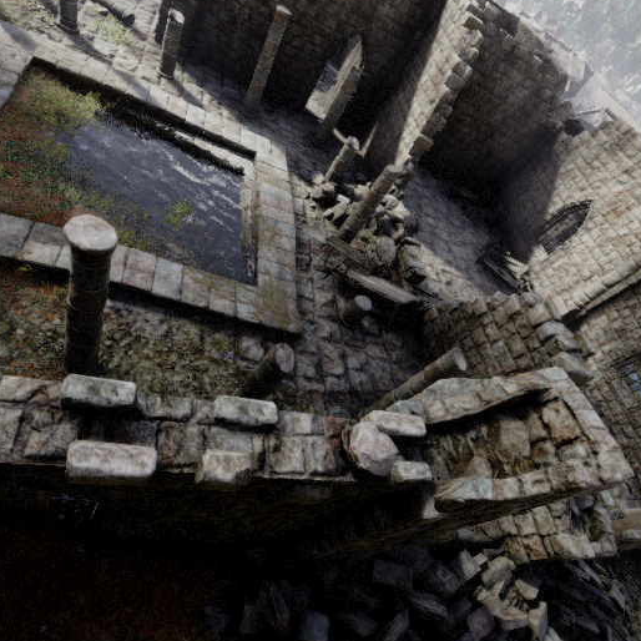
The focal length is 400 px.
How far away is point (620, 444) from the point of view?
16.5 metres

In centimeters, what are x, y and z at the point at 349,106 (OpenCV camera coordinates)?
(139, -1059, 2066)

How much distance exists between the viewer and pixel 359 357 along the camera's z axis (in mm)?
11983

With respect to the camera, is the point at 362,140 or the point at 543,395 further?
the point at 362,140

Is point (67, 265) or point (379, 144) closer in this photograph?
point (67, 265)

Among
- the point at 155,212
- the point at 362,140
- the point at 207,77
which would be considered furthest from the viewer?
the point at 362,140

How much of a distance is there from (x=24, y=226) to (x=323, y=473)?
349 inches

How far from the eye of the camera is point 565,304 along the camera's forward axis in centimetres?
1919

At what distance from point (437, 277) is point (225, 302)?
33.3ft

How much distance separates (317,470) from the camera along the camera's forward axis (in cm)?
387

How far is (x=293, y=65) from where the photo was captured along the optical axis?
18.9 m

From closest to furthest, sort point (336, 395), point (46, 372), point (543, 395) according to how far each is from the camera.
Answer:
1. point (543, 395)
2. point (46, 372)
3. point (336, 395)

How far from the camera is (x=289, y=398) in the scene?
982 cm

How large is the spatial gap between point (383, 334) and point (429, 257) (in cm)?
632

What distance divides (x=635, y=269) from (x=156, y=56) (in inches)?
847

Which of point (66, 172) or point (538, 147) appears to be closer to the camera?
point (66, 172)

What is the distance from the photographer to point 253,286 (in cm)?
1145

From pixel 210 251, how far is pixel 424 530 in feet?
31.1

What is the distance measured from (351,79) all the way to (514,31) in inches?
697

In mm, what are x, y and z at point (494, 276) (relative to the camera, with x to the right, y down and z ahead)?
(8182, -2015, 19676)

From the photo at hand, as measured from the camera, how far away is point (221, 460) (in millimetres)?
3228

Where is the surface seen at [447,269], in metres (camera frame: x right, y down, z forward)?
(5.46, -2.13, 17.96)

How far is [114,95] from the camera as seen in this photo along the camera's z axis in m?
13.4
